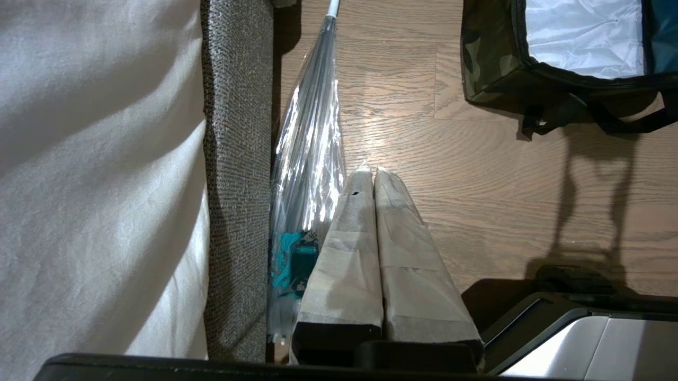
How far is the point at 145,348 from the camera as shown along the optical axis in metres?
0.193

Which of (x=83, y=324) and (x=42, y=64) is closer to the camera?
(x=42, y=64)

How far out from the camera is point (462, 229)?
1.958 ft

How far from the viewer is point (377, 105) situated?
59.8 centimetres

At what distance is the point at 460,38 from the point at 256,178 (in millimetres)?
432

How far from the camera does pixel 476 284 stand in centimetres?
60.2

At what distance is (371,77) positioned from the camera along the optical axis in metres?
0.597

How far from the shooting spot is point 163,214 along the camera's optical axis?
0.203 metres

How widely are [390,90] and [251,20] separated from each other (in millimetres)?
291

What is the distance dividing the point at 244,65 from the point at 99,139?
8.71 inches

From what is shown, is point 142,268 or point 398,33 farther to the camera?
point 398,33

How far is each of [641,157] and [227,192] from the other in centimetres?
67.6

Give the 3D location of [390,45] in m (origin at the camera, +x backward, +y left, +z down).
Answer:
(-0.594, -0.091, -0.258)

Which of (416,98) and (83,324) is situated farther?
(416,98)

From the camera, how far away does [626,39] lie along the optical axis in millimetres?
577

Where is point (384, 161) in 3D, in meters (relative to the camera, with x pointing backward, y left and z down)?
(-0.601, -0.080, -0.058)

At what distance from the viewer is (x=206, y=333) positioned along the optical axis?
27.5 cm

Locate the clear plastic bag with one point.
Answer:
(310, 148)
